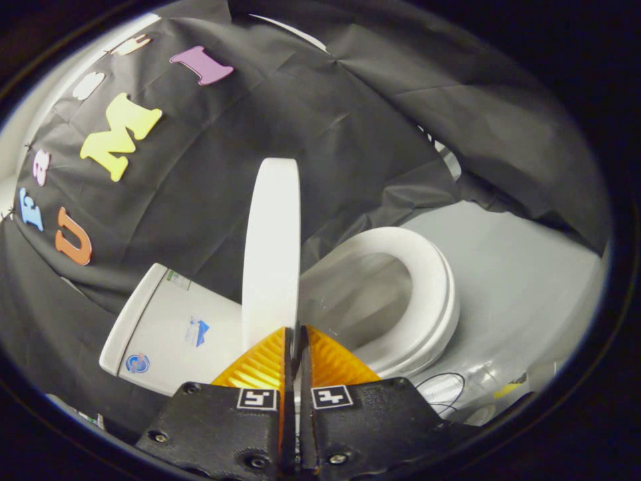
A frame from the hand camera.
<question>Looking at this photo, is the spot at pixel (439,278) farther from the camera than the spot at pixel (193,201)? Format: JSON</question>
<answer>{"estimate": false}</answer>
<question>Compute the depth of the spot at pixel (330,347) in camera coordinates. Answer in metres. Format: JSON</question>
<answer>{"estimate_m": 0.110}</answer>
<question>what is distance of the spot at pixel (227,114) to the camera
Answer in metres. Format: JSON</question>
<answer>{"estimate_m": 0.676}</answer>
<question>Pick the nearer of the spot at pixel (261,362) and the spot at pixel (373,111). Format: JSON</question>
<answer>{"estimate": "spot at pixel (261,362)"}</answer>
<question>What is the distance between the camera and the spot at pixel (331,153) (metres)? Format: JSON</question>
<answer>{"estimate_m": 0.888}</answer>
